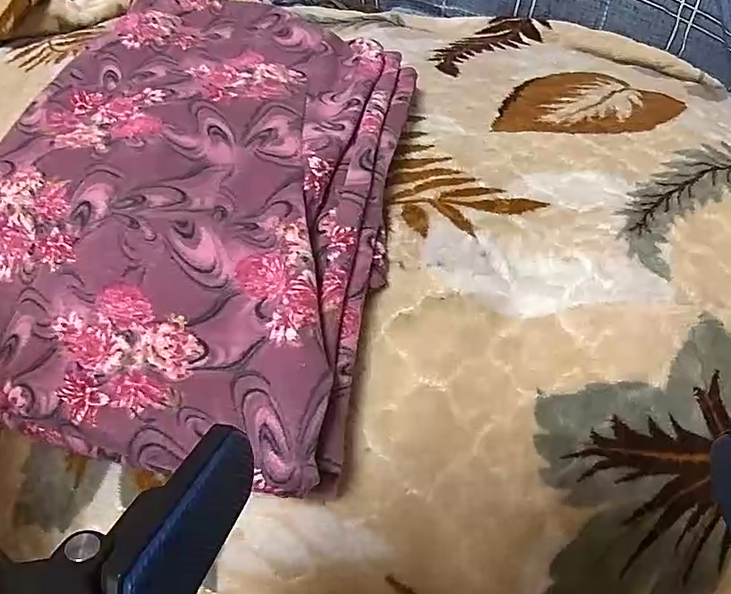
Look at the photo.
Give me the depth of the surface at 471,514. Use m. 0.181 m
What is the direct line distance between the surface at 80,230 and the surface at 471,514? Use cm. 18.8 cm
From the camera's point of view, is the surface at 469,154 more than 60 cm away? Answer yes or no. no
